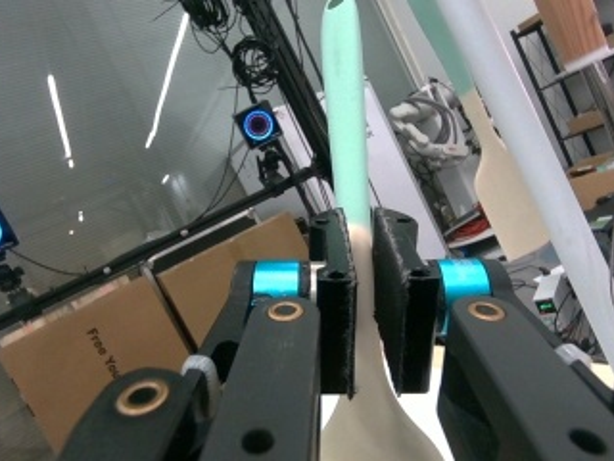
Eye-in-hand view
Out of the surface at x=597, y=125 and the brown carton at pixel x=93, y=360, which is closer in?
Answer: The brown carton at pixel x=93, y=360.
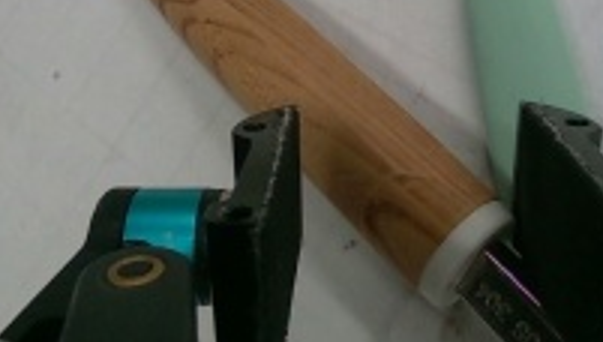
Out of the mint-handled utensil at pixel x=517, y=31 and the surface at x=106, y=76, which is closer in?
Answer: The mint-handled utensil at pixel x=517, y=31.
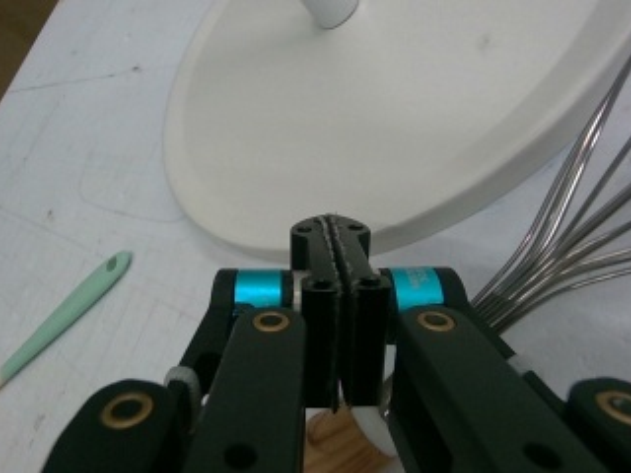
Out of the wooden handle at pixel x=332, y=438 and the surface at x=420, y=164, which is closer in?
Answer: The wooden handle at pixel x=332, y=438.
